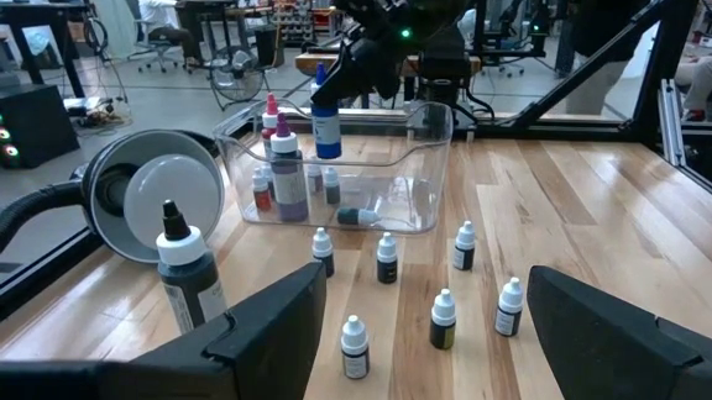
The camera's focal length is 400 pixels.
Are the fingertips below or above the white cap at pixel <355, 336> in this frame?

Above.

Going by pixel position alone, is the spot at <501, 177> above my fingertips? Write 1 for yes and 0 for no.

1.

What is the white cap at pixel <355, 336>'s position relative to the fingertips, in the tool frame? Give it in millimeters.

Left 39 mm, down 110 mm and forward 125 mm.

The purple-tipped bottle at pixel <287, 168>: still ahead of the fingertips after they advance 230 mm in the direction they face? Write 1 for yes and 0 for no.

1

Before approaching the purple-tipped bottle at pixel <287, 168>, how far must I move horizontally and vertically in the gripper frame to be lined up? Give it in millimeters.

Left 131 mm and down 44 mm.

